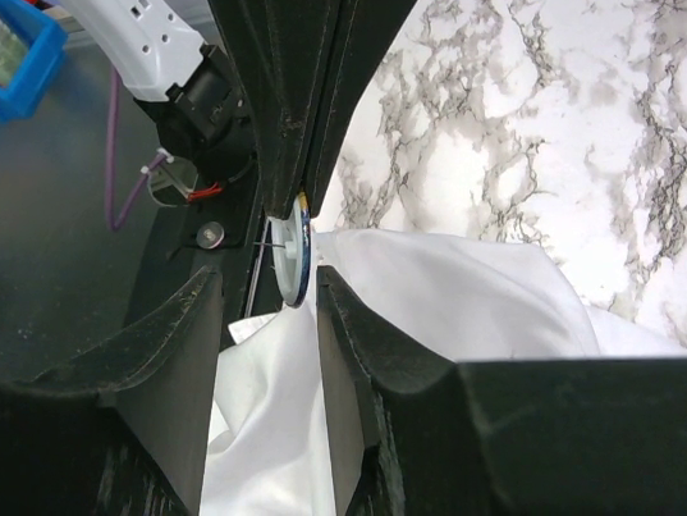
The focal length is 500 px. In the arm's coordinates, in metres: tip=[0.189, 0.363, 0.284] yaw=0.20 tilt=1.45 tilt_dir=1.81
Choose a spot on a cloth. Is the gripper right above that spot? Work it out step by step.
Cloth: pixel (471, 298)
Going straight down, the gripper lands at: (269, 279)
Error right in the image ≈ 0.066 m
Error up in the image ≈ 0.047 m, ignoring height (the point only appears below the landing spot because of the viewpoint)
Image right, in the arm's axes = (cos(yaw), sin(yaw)) = (cos(0.20), sin(0.20)) = (0.980, 0.199)
Image up, in the arm's axes = (-sin(yaw), cos(yaw)) = (-0.199, 0.980)
Move = error right × image right + error up × image up = 0.066 × (0.980, 0.199) + 0.047 × (-0.199, 0.980) = (0.055, 0.059) m
Target = tip + move = (0.189, 0.363) + (0.055, 0.059) = (0.244, 0.422) m
Length of the move = √(0.055² + 0.059²) = 0.081 m
Lined up (within 0.02 m)? 0.081 ≥ 0.02, so no
